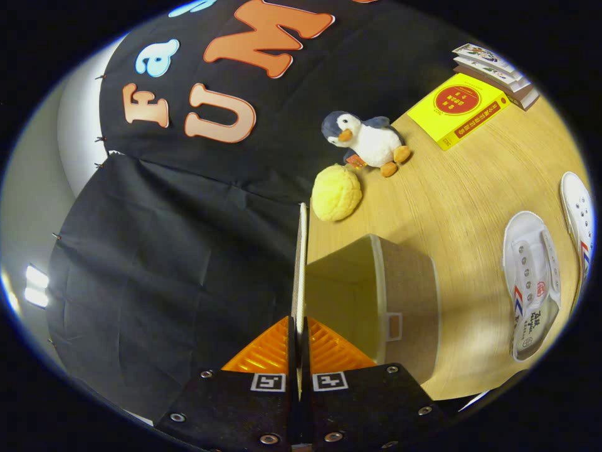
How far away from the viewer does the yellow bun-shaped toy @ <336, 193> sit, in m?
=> Roughly 0.526 m.
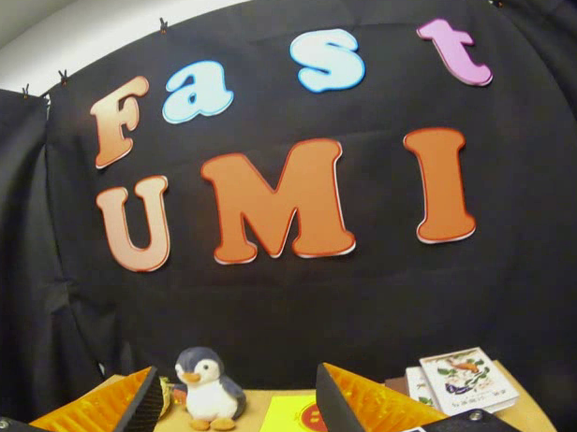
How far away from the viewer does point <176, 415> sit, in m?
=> Roughly 0.522 m.
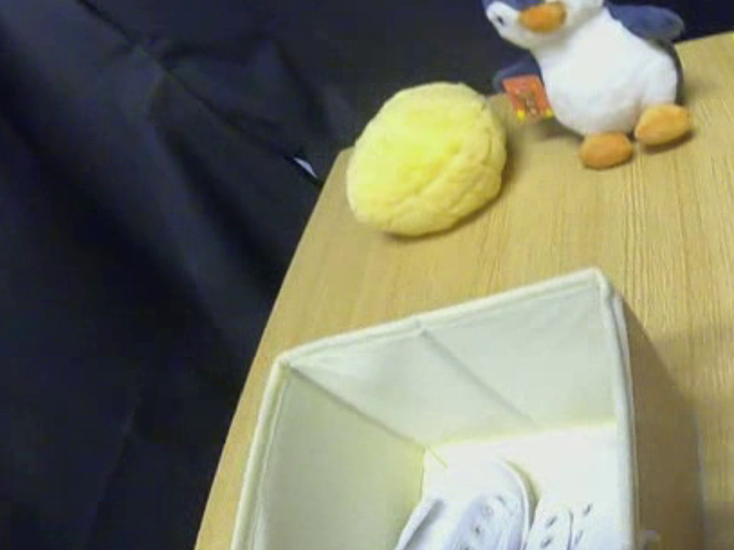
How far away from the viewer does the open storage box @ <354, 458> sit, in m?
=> Roughly 0.339 m.
